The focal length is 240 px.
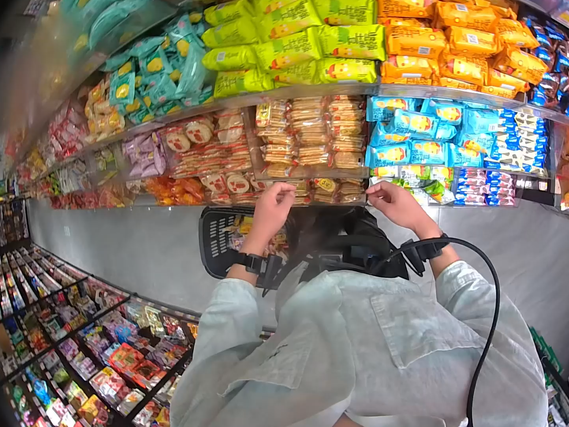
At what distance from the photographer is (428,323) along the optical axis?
23.6 cm

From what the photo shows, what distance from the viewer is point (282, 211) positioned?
0.498m

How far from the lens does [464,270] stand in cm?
32.9

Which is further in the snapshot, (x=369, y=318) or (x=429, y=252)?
(x=429, y=252)

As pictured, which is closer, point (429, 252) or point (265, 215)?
point (429, 252)

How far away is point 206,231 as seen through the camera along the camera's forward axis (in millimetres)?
1235

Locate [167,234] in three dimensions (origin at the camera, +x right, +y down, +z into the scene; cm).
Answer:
(-93.5, 15.7, 176.0)

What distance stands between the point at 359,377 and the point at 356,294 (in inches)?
6.64

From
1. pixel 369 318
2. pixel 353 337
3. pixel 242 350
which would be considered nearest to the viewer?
pixel 353 337

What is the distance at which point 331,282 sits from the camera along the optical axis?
392 mm

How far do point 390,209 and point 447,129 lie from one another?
23.0 cm

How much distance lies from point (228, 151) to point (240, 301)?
16.89 inches

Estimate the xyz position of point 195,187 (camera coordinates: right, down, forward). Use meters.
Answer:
(-0.336, -0.095, 0.868)

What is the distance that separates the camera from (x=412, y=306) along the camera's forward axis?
273mm

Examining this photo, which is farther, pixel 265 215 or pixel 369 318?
pixel 265 215

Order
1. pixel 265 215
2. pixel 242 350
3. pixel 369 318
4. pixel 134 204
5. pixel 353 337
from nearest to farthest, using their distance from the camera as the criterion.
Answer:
pixel 353 337
pixel 369 318
pixel 242 350
pixel 265 215
pixel 134 204

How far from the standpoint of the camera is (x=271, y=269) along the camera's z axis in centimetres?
49.5

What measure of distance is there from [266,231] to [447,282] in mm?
357

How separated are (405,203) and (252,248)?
1.027ft

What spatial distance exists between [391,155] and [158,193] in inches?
35.33

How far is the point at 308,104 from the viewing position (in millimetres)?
551

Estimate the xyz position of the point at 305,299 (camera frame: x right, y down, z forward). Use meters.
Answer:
(0.036, 0.159, 0.428)

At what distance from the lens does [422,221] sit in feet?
1.323
